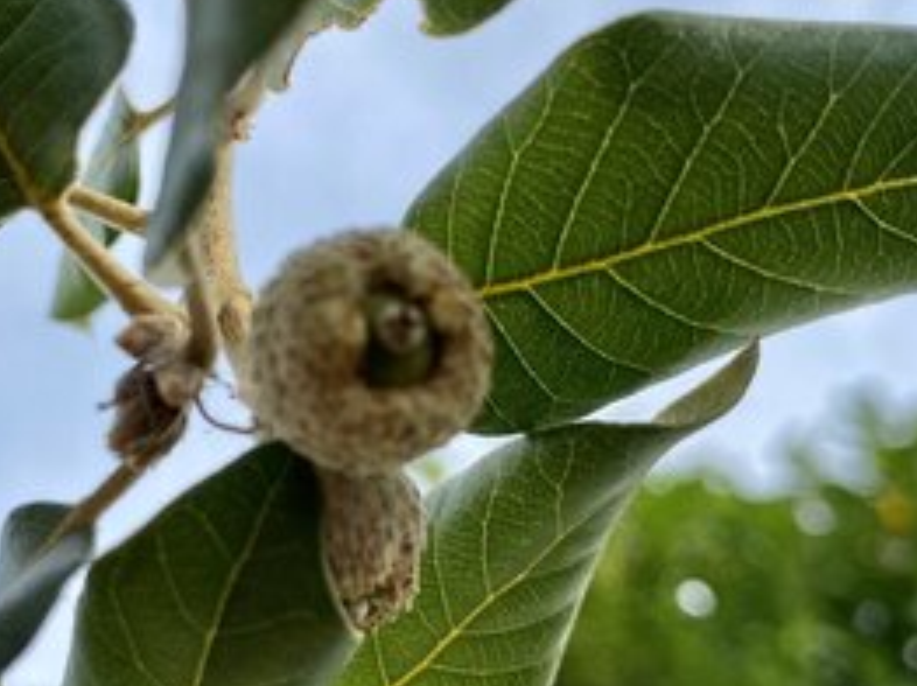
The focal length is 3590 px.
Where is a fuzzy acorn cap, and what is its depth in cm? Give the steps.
Location: (369, 351)
Edges: (257, 414), (474, 292)
Size in the image = √((474 − 257)² + (414 − 292)²) = 249 px
Actual size ≈ 1.4 cm
Distance from the camera = focal length × actual size / size in the image = 3590 × 1.4 / 249 = 20.2 cm
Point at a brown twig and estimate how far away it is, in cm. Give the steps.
Location: (106, 264)
Edges: (43, 208), (180, 313)
Size in the image = √((180 − 43)² + (313 − 208)²) = 173 px
Actual size ≈ 1.0 cm
Distance from the camera = focal length × actual size / size in the image = 3590 × 1.0 / 173 = 20.8 cm
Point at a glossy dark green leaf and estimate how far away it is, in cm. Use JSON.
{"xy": [498, 596], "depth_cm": 24.5}
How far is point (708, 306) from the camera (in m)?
0.230
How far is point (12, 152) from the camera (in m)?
0.224
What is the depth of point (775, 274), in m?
0.231
